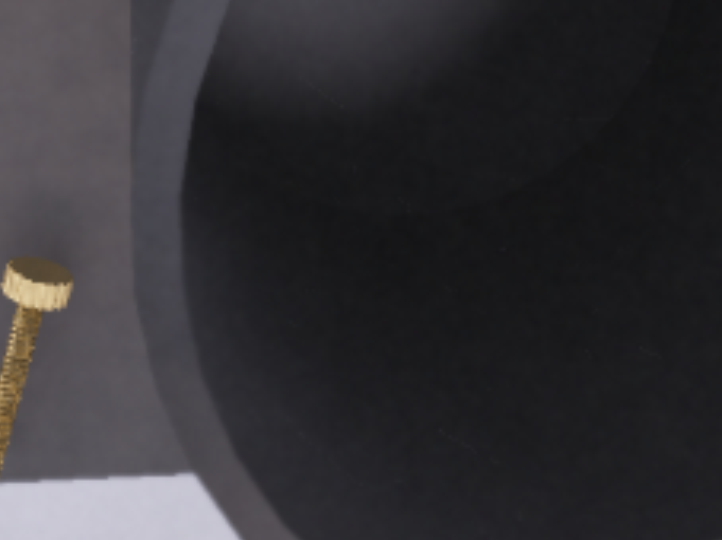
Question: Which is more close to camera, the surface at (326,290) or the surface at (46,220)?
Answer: the surface at (326,290)

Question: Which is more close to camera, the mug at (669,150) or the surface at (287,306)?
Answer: the surface at (287,306)

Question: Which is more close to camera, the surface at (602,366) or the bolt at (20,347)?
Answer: the surface at (602,366)

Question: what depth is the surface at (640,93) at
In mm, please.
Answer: 187mm

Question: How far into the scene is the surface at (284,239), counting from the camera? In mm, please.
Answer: 163mm

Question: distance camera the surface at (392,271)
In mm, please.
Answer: 170mm

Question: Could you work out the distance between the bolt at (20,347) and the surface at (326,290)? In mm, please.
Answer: 56mm

